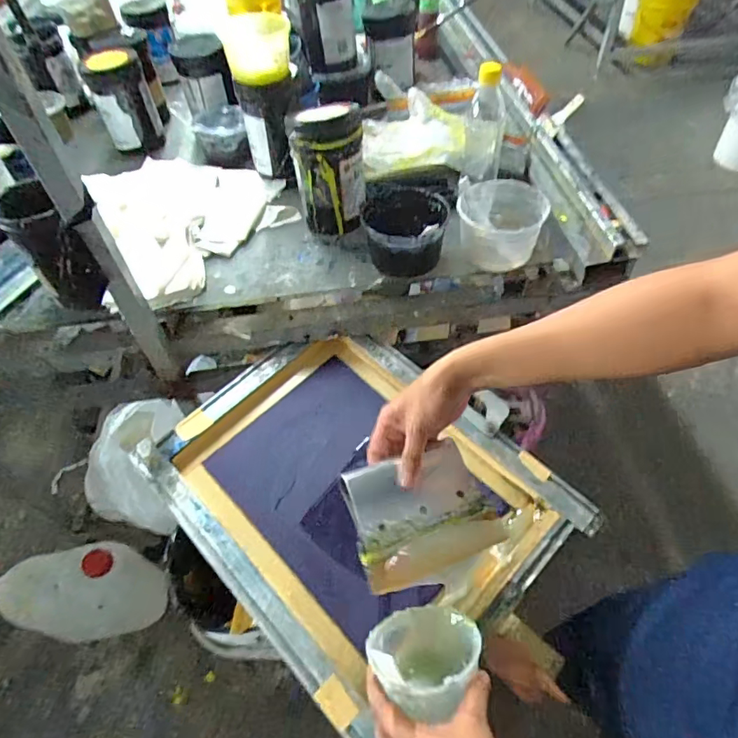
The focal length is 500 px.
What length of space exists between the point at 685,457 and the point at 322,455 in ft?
4.789

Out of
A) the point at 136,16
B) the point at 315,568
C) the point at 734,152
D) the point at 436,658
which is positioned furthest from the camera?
the point at 734,152

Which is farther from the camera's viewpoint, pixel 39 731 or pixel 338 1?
pixel 39 731

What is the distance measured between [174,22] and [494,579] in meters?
2.229

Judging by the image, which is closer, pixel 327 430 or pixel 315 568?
pixel 315 568

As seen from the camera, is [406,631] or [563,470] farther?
[563,470]

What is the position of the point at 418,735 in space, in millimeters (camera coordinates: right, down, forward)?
(42, 306, 421)

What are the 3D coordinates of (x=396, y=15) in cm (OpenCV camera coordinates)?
(5.8, -76.4, 108.8)

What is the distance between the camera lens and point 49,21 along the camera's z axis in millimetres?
1159

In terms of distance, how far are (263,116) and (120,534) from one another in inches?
42.73

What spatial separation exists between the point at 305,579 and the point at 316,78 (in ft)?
3.337

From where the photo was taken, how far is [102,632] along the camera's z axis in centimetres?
118.0

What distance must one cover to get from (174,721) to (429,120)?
4.720ft

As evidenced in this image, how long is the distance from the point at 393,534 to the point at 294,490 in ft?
0.857

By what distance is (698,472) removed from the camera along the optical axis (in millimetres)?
1661

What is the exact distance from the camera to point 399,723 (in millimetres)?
435

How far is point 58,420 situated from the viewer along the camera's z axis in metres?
1.564

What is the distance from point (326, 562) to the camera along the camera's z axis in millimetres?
683

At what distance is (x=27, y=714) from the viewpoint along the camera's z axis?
1.188 m

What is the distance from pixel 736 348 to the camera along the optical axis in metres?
0.385

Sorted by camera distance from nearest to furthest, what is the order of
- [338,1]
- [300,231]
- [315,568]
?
1. [315,568]
2. [300,231]
3. [338,1]

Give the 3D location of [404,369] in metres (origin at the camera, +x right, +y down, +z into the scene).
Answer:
(0.056, 0.000, 0.782)

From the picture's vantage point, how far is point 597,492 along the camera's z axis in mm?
1749
